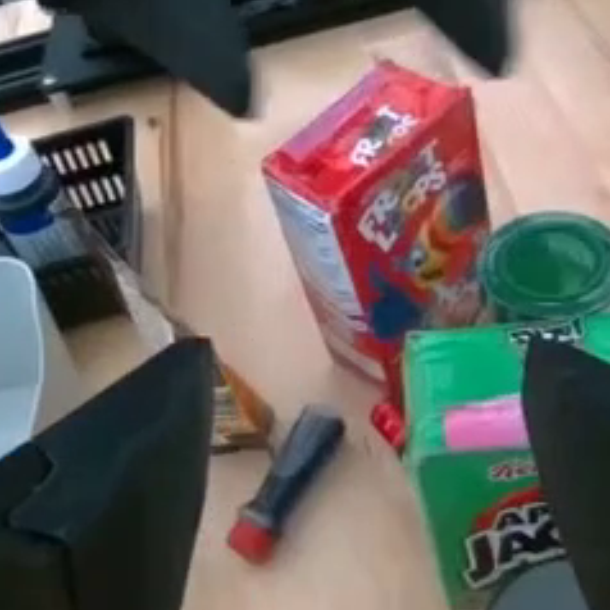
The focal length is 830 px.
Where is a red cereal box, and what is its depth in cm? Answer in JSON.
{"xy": [375, 180], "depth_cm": 28.7}
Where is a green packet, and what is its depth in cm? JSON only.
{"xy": [483, 503], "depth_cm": 21.4}
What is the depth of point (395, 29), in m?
0.570
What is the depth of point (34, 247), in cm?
40.4
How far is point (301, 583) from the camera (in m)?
0.310
